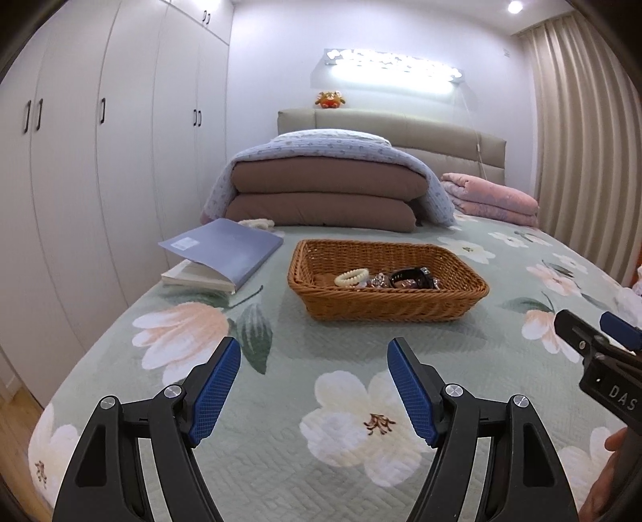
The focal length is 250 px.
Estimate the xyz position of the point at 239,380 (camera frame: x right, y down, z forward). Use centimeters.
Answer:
(-8.2, 11.3, 24.1)

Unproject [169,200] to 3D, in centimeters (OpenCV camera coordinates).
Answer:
(-89.0, -45.0, 126.3)

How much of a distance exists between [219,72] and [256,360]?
2.247 m

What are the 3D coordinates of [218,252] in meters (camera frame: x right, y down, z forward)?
(-0.188, -0.043, 0.450)

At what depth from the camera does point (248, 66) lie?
1524 mm

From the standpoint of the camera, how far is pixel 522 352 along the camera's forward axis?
25.2 centimetres

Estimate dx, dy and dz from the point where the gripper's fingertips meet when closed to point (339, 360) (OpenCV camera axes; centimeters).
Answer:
(2.7, 6.4, 14.3)

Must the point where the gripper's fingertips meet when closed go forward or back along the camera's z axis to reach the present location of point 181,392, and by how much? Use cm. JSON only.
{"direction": "back", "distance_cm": 6.2}

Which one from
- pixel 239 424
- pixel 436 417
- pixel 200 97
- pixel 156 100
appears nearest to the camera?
pixel 436 417

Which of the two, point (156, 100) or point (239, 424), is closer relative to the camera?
point (239, 424)

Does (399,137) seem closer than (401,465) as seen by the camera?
No

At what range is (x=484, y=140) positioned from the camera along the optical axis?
144.4cm

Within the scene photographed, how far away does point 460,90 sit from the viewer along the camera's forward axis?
1404mm

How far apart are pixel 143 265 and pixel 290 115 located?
143.0 cm

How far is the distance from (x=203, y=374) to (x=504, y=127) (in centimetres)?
260.0

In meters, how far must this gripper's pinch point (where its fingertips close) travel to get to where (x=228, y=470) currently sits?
0.146

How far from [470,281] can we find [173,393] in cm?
39.7

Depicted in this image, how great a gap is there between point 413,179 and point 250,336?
0.691m

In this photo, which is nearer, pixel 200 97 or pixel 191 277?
pixel 191 277

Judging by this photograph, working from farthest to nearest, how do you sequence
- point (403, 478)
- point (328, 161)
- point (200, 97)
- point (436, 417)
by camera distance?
point (200, 97) > point (328, 161) > point (403, 478) > point (436, 417)

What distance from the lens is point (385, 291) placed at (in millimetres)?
288

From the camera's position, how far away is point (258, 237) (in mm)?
579

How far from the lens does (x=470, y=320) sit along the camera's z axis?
0.333 metres

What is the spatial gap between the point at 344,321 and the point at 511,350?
256mm

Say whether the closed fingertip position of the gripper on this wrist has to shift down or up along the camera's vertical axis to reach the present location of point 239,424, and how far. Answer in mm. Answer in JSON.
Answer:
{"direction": "down", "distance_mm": 104}

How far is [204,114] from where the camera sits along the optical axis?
142.1cm

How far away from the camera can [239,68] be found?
153.2 cm
